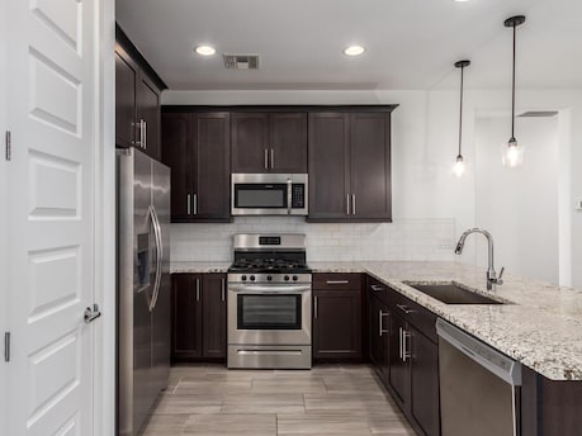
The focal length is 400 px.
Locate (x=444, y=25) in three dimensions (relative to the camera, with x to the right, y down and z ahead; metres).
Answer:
(1.06, -1.34, 2.83)

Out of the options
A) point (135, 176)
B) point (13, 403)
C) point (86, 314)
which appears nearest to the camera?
point (13, 403)

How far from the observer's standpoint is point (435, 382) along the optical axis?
220cm

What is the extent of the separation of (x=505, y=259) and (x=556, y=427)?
3964mm

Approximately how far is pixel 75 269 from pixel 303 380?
2.39 m

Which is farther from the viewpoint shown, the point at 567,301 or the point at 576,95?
the point at 576,95

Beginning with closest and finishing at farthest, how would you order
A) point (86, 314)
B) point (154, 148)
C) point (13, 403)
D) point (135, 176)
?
point (13, 403), point (86, 314), point (135, 176), point (154, 148)

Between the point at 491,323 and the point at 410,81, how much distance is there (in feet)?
9.62

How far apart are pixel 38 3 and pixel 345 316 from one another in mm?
3278

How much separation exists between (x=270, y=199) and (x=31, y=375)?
9.18 feet

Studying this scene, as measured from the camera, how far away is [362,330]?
12.5 feet

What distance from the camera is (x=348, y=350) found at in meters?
3.79

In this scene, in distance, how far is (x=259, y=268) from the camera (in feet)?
12.5

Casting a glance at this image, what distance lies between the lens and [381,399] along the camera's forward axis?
3111 millimetres

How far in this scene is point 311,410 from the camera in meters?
2.92

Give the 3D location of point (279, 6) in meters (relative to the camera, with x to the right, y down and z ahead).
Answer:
(-0.08, -1.33, 2.51)

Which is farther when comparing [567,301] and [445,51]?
[445,51]

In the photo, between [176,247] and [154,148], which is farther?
[176,247]

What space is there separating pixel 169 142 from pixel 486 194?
3688mm

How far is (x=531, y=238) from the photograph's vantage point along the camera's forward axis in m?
4.98

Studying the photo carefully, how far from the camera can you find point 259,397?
3119 mm

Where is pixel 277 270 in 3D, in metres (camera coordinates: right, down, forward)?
(-0.14, 0.49, 3.75)

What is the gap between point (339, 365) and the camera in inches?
151
